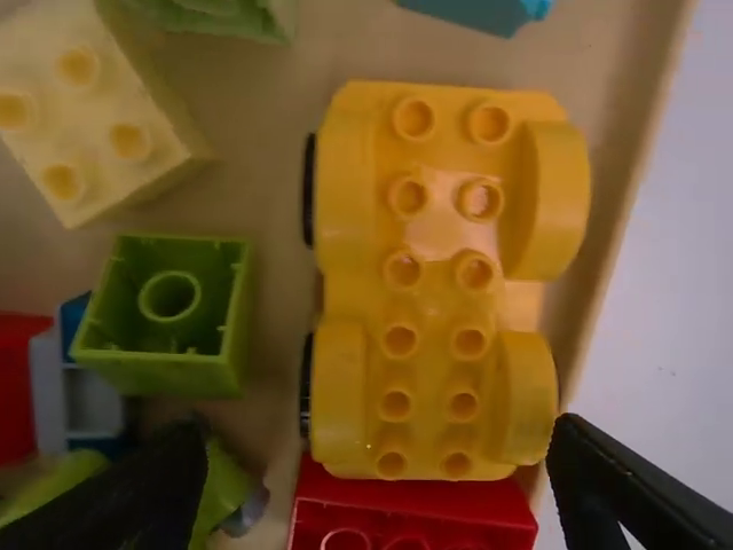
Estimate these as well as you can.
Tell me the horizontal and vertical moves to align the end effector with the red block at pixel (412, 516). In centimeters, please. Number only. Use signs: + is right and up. [0.9, -3.1]
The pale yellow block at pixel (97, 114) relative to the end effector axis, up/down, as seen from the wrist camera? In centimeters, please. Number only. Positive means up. 6.3
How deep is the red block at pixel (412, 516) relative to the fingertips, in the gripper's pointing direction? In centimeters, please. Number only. 0.5
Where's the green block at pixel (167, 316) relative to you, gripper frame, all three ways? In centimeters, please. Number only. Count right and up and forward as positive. [-5.0, 1.8, 2.2]
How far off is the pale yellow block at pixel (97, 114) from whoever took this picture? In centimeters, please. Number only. 9.2
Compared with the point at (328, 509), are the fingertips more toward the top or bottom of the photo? top
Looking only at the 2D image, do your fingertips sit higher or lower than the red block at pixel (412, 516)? higher
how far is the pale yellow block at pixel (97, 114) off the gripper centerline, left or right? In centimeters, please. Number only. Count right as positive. -5.8
